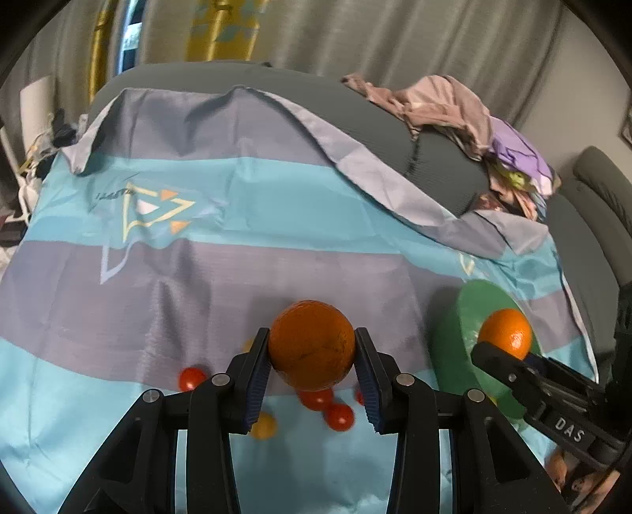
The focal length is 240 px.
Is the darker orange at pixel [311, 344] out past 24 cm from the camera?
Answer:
No
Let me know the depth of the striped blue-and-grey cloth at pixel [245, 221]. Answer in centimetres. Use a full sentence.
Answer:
The striped blue-and-grey cloth at pixel [245, 221] is at a depth of 33.1 cm.
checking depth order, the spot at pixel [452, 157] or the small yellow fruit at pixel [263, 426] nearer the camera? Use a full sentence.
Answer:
In the comparison between the spot at pixel [452, 157] and the small yellow fruit at pixel [263, 426], the closer to the camera is the small yellow fruit at pixel [263, 426].
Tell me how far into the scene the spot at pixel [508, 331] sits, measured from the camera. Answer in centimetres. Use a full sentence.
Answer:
The distance between the lens and the spot at pixel [508, 331] is 12.2 cm.
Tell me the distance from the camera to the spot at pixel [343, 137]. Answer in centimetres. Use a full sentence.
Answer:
The range from the camera to the spot at pixel [343, 137] is 41.3 cm.
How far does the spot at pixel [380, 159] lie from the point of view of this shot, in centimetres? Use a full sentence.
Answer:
The distance between the lens and the spot at pixel [380, 159] is 47.5 cm.
